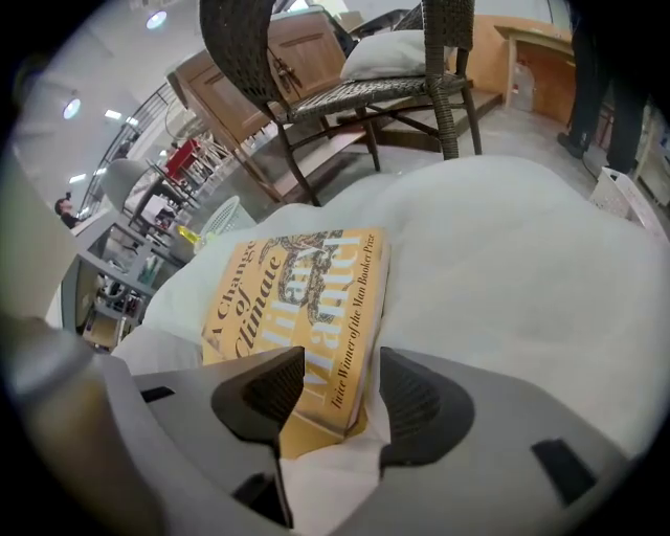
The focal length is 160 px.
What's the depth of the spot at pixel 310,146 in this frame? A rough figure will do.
858 mm
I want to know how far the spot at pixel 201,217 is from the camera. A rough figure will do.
731 mm
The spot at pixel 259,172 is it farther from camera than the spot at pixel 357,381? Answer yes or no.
yes
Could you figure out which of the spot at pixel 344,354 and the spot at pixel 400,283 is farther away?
the spot at pixel 400,283
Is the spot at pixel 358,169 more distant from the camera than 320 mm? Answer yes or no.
yes
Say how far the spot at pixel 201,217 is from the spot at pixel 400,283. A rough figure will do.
1096 mm
